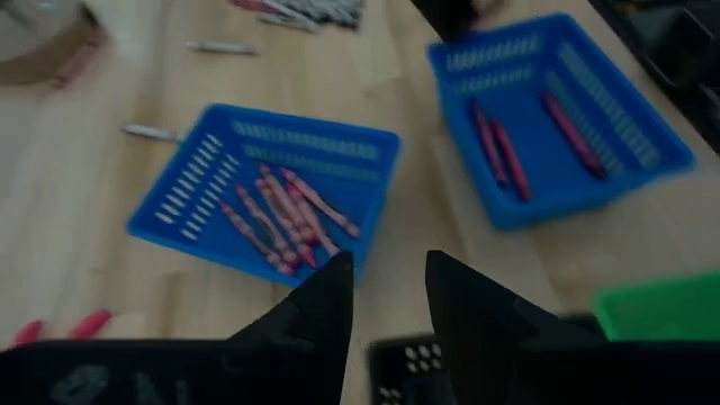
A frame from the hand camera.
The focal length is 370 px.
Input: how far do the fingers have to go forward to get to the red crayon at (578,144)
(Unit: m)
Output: roughly 0.175 metres
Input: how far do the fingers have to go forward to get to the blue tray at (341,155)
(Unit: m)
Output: roughly 0.166 metres
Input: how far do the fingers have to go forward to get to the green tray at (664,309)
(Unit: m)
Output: roughly 0.068 metres
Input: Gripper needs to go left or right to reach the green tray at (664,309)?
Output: right
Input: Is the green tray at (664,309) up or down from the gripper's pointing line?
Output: down
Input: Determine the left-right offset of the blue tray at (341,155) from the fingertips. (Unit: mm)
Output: left 26 millimetres
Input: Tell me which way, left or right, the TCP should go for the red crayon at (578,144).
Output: right
